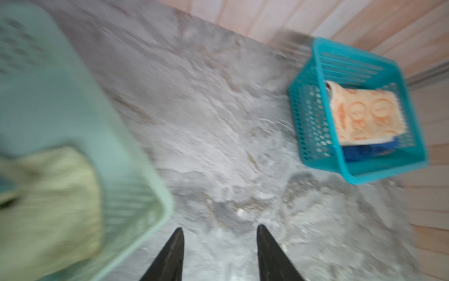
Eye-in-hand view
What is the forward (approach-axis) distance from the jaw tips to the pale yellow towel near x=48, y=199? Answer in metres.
about 0.069 metres
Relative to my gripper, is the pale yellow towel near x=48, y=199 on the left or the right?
left
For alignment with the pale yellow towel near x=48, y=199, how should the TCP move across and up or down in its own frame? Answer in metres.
0.185 metres to the left and 0.038 metres down
